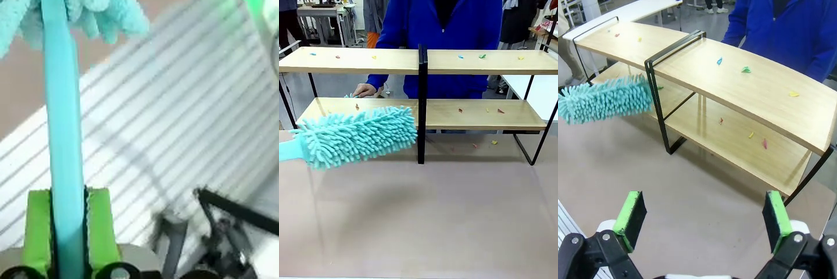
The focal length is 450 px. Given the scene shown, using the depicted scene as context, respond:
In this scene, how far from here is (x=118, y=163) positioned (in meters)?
0.713

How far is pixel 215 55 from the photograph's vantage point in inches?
30.46

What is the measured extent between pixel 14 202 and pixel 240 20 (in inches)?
19.69

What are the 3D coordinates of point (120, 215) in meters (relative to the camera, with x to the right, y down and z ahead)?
(-0.029, 0.126, 0.741)

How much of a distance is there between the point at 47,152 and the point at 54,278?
531 millimetres

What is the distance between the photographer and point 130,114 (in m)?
0.705

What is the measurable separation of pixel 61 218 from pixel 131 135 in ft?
1.925

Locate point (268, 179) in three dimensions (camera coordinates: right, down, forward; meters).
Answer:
(0.275, 0.086, 0.940)

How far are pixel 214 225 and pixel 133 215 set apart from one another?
0.137 metres

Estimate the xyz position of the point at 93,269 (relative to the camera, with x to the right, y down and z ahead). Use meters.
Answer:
(-0.011, 0.034, 0.114)

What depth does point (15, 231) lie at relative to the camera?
641 millimetres

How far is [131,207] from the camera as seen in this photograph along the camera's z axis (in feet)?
2.458

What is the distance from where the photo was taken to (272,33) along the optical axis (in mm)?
816

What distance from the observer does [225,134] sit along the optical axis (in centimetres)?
83.4

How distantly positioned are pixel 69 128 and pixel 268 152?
2.774 ft

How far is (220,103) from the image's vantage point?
2.648 ft

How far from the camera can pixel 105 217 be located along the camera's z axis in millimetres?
131
